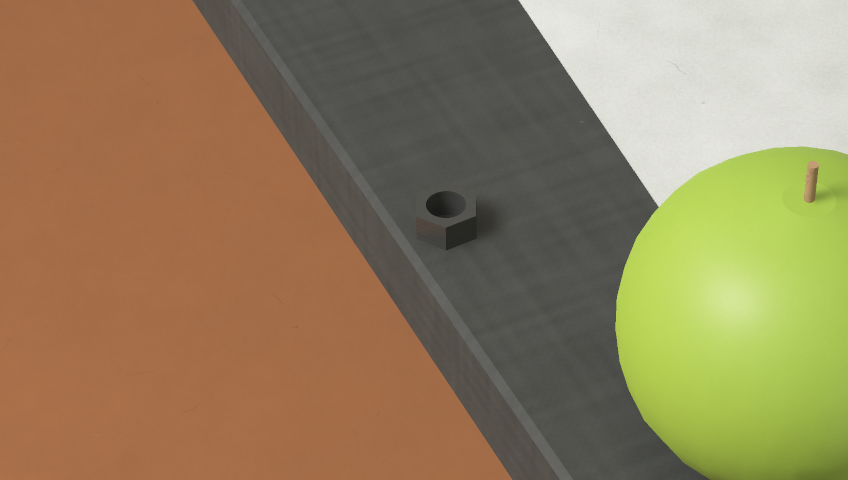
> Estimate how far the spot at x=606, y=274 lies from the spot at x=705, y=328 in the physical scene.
The spot at x=705, y=328 and the spot at x=606, y=274 are 0.11 meters apart.
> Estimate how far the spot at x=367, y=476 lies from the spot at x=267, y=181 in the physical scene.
The spot at x=267, y=181 and the spot at x=367, y=476 are 0.33 meters apart.
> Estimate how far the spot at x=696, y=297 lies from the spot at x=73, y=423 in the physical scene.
The spot at x=73, y=423 and the spot at x=696, y=297 are 1.30 meters apart.
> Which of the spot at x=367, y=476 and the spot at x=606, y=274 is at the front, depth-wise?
In the comparison between the spot at x=367, y=476 and the spot at x=606, y=274, the closer to the camera is the spot at x=606, y=274.
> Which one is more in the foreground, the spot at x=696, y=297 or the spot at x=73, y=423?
Of the spot at x=696, y=297 and the spot at x=73, y=423, nearest the camera position is the spot at x=696, y=297.
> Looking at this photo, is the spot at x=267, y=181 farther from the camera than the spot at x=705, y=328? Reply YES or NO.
YES
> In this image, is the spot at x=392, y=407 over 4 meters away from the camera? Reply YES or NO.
NO
